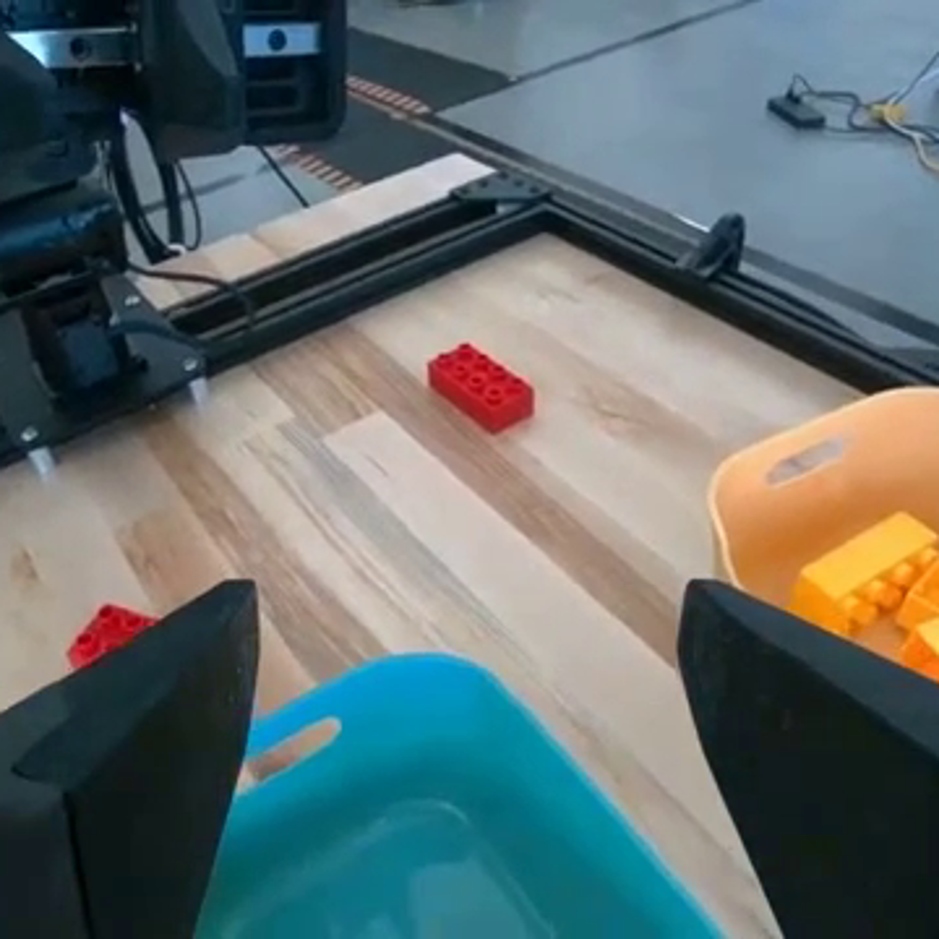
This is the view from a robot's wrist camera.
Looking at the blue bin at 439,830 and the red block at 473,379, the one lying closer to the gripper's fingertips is the blue bin.
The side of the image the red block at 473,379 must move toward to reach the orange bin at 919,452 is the right.
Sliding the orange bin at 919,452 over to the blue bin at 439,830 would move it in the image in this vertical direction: down.
